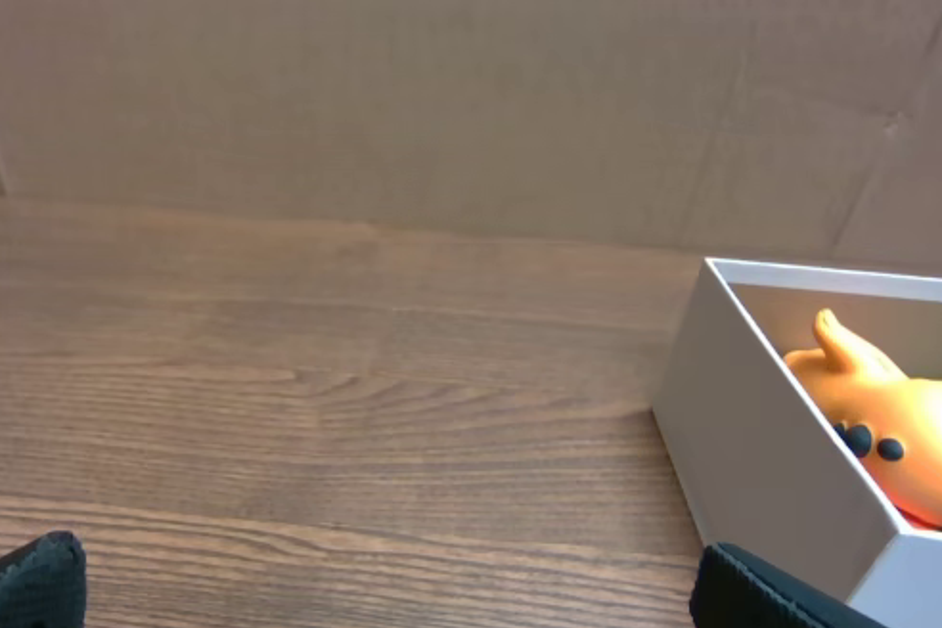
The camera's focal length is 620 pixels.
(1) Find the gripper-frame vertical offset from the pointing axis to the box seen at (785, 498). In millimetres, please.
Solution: 82 millimetres down
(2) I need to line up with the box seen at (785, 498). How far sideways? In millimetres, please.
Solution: 148 millimetres right
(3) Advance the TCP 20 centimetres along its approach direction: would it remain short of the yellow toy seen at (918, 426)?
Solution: no
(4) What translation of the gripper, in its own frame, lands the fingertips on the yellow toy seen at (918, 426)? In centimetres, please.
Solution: 19.8 centimetres right, 5.8 centimetres down and 12.6 centimetres forward
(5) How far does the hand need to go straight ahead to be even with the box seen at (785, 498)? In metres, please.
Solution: ~0.113 metres
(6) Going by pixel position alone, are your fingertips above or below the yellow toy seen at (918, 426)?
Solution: below
